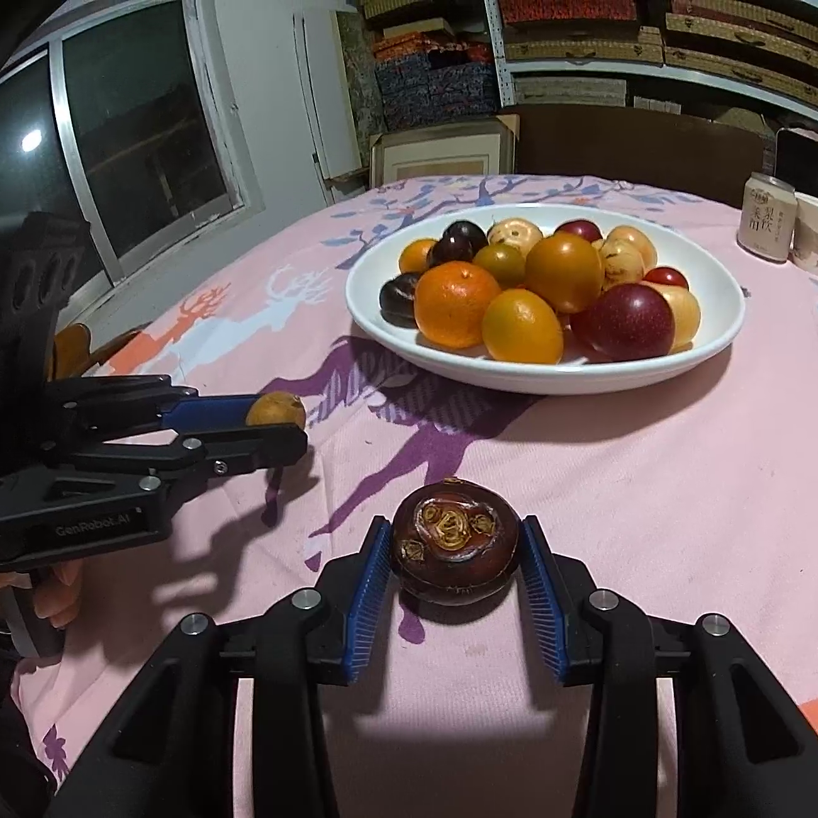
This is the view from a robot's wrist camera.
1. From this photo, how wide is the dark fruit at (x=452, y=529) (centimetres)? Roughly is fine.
4 cm
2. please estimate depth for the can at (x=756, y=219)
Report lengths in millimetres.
268 mm
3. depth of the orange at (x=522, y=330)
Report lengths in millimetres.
159 mm
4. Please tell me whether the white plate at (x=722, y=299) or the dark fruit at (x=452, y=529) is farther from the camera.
The white plate
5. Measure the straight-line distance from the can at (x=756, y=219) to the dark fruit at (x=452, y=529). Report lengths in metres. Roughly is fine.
0.43 m
